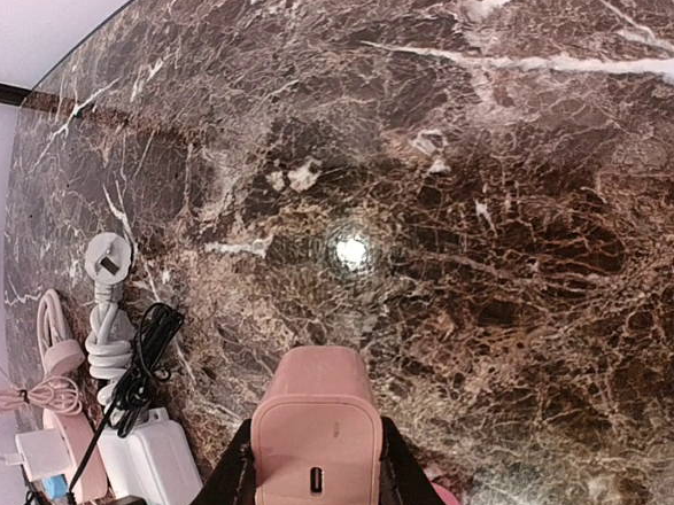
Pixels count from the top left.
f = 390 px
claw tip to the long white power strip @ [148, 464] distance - 14.3 centimetres
